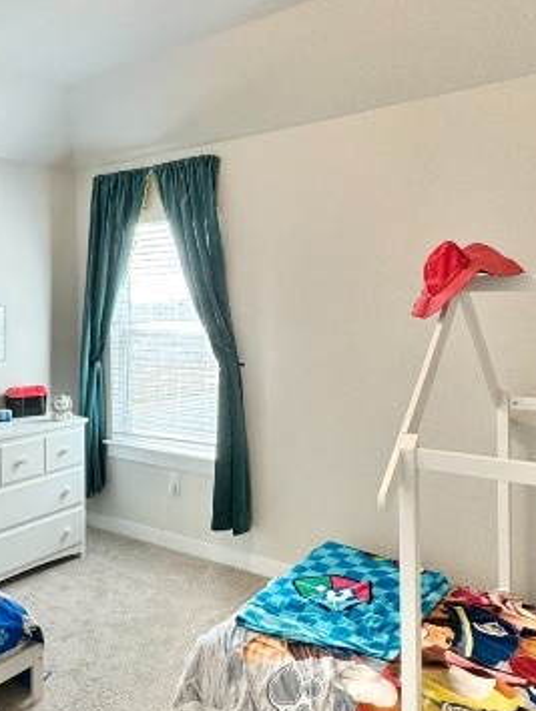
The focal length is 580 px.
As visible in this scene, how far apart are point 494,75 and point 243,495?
7.66 ft

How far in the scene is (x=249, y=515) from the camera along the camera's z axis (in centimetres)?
327

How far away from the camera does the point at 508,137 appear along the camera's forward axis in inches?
99.5

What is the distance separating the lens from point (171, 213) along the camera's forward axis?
3.34 meters

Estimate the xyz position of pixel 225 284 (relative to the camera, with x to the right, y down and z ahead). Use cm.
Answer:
(-26, -42, 326)

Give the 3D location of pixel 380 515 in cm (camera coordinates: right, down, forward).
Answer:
(52, 76, 298)

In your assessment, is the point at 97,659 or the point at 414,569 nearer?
the point at 414,569

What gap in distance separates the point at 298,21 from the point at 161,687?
2752 millimetres

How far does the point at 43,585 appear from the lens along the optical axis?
121 inches

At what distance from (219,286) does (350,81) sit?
1.24 meters

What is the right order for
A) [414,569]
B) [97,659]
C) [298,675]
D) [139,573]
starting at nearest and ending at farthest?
[414,569] < [298,675] < [97,659] < [139,573]

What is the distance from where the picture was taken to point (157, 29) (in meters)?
2.51

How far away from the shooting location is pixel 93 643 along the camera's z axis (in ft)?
8.43

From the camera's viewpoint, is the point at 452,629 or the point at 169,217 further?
the point at 169,217

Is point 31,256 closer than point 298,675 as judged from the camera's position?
No

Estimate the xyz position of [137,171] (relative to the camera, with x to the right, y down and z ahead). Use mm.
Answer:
(-832, -1159, 3501)

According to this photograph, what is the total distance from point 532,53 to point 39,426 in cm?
293

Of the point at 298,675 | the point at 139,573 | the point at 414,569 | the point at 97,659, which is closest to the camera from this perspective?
the point at 414,569

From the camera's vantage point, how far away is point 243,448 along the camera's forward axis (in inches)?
127

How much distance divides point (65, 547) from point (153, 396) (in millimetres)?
1029

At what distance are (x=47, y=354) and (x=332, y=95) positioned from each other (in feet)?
7.92

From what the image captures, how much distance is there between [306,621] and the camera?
7.36 feet

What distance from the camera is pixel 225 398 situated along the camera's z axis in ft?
10.7
